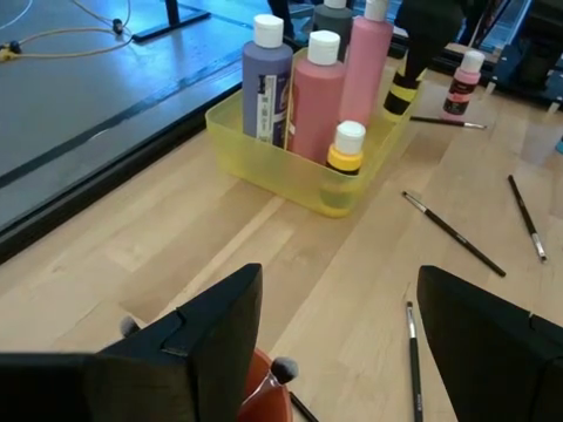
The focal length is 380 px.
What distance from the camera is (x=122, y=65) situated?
7.948 ft

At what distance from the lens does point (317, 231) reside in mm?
390

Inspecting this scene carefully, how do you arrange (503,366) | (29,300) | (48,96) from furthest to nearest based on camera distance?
(48,96) > (29,300) > (503,366)

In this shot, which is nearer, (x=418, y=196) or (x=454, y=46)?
(x=418, y=196)

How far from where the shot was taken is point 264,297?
13.07 inches

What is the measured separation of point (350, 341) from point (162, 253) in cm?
18.7

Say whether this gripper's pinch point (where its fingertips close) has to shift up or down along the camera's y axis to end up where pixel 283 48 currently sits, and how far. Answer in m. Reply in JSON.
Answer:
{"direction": "up", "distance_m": 0.176}

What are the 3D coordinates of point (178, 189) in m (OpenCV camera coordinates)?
(-0.111, -0.024, 0.422)

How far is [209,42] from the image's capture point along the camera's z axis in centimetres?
275.7

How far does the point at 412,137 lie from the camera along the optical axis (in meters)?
0.528

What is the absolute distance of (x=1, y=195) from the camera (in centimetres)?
156.6

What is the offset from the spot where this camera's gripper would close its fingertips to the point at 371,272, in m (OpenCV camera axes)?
(0.069, 0.039, 0.248)

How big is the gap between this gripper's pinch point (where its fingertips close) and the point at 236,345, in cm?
3.9

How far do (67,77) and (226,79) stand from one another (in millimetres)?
909

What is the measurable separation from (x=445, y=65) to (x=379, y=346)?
59.2 centimetres

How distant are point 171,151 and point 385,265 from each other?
285mm

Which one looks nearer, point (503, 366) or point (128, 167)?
point (503, 366)

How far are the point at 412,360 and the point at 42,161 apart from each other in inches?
73.64

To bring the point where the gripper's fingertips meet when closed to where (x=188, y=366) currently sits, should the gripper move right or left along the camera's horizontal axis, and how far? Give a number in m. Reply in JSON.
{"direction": "left", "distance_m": 0.031}

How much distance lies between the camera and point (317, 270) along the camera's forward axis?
35.6 centimetres

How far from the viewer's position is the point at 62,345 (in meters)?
0.293

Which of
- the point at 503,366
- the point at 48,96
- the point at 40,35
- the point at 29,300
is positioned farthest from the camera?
the point at 40,35

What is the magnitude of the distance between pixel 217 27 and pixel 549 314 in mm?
3135

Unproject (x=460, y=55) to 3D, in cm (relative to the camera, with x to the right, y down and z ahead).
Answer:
(34.6, -30.0, 71.2)

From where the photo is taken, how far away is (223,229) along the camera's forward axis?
1.265ft

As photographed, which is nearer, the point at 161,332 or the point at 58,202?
the point at 161,332

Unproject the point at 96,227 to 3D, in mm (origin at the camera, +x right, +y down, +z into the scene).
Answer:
(-178, 17, 377)
